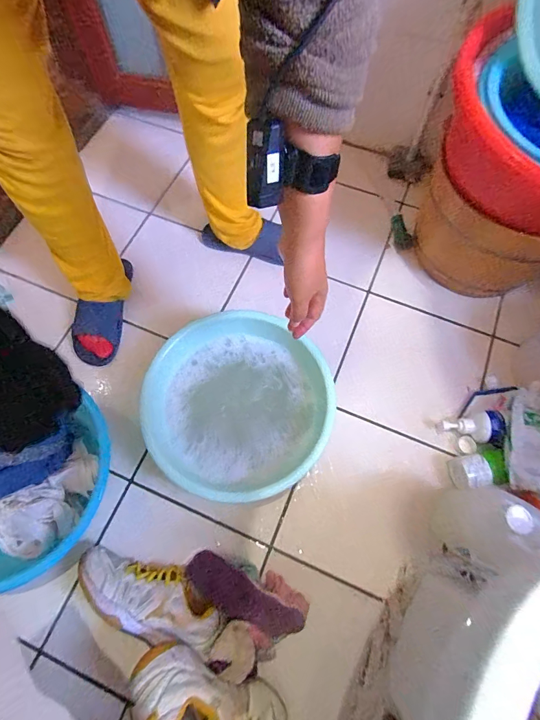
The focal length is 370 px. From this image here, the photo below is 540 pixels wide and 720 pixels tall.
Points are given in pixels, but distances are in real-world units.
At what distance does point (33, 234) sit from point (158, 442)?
2.801 feet

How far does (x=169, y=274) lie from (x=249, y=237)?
27.4cm

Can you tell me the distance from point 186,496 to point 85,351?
398mm

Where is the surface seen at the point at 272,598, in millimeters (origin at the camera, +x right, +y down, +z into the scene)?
(5, 413, 642)

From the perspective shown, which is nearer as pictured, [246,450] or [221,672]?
[221,672]

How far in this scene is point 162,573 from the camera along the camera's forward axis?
2.187 ft

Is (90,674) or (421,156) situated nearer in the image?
(90,674)

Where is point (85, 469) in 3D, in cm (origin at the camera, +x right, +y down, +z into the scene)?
(-36.3, 21.6, 72.9)

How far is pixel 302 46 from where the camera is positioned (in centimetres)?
28.4

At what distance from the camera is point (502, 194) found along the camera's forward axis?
2.051 feet

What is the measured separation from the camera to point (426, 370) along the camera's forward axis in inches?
34.22

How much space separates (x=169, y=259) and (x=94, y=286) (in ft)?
0.970

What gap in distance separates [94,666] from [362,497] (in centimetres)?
57.8

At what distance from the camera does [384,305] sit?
37.33 inches

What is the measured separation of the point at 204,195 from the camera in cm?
82.2

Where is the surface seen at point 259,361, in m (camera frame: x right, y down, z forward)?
(-0.022, 0.004, 0.802)

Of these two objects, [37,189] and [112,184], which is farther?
[112,184]

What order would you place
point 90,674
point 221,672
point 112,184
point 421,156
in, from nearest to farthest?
point 221,672 < point 90,674 < point 421,156 < point 112,184

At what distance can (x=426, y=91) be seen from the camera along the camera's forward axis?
0.912m

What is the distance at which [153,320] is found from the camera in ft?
3.438

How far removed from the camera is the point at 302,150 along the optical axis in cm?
35.1

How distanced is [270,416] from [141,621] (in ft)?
1.324

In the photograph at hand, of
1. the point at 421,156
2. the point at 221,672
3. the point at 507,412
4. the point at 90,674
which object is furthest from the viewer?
the point at 421,156
